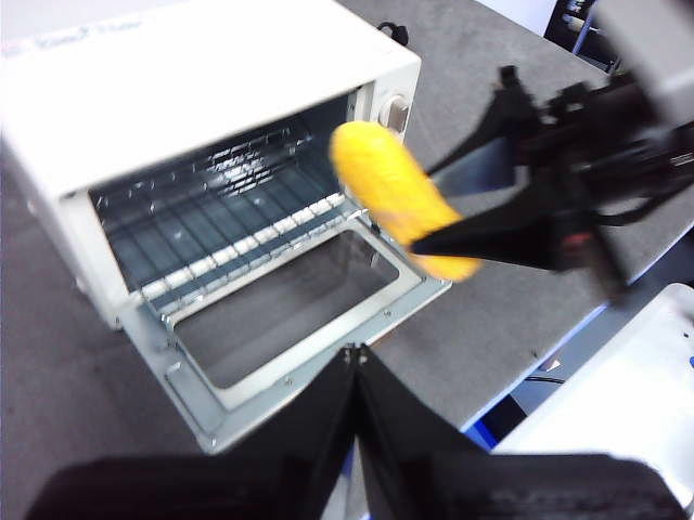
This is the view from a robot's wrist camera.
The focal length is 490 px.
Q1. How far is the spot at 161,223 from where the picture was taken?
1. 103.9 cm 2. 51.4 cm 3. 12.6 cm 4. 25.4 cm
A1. 2

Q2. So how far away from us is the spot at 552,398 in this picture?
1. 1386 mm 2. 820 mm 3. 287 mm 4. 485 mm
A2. 4

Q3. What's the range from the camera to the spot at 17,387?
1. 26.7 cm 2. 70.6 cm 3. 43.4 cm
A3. 3

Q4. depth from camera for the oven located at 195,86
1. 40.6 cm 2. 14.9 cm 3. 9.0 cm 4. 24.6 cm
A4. 1

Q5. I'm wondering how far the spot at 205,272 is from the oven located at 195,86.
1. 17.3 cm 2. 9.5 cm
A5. 1

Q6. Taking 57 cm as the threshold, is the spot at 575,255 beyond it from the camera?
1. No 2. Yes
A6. 1

